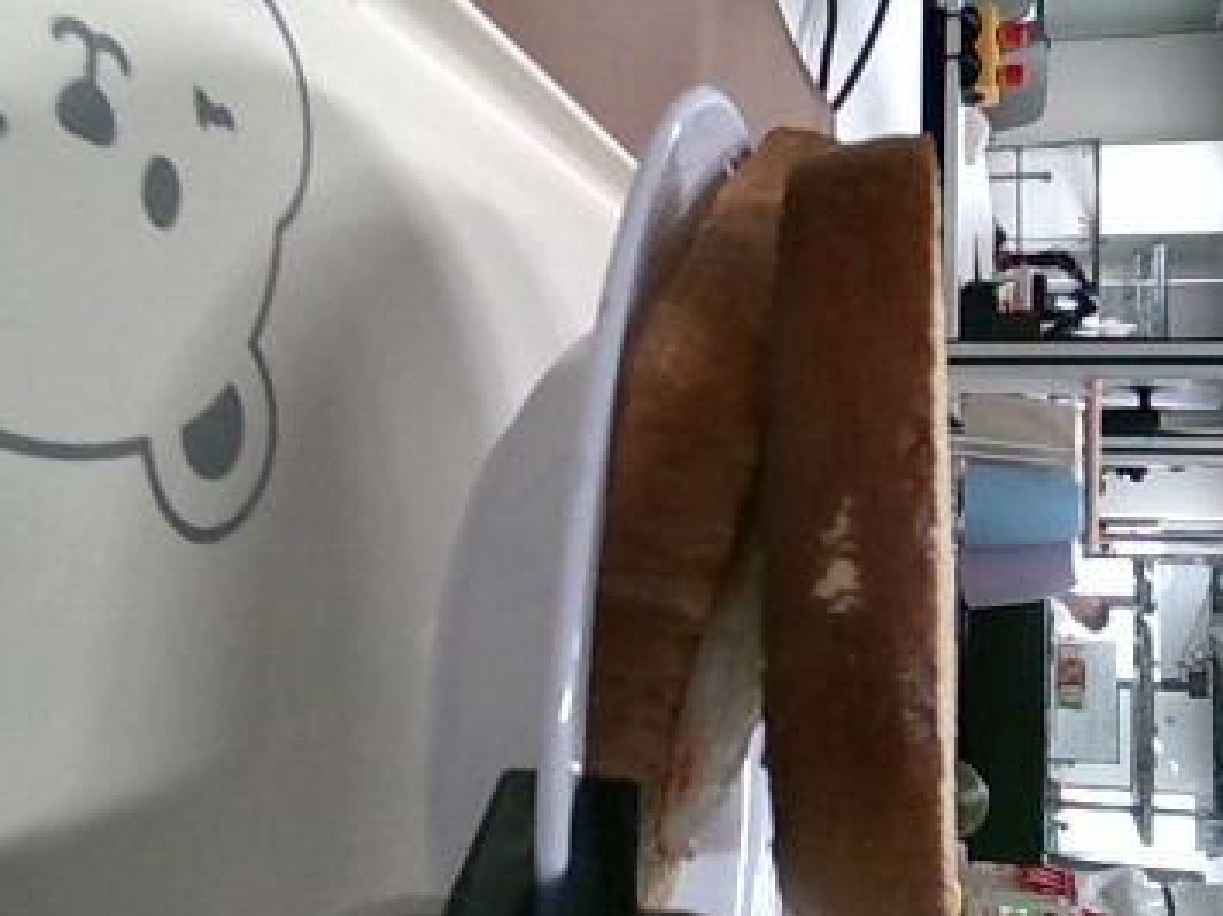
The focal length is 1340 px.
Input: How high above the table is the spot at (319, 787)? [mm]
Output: 0 mm
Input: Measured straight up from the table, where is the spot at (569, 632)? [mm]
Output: 79 mm
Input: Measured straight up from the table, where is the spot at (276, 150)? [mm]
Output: 0 mm
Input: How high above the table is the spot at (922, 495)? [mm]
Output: 115 mm
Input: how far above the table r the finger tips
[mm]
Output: 70 mm
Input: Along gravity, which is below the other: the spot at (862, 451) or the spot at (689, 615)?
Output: The spot at (689, 615)
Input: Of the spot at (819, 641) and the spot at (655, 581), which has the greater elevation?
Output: The spot at (819, 641)
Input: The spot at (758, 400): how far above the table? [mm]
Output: 95 mm
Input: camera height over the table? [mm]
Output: 127 mm
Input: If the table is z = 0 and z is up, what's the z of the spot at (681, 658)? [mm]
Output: 87 mm
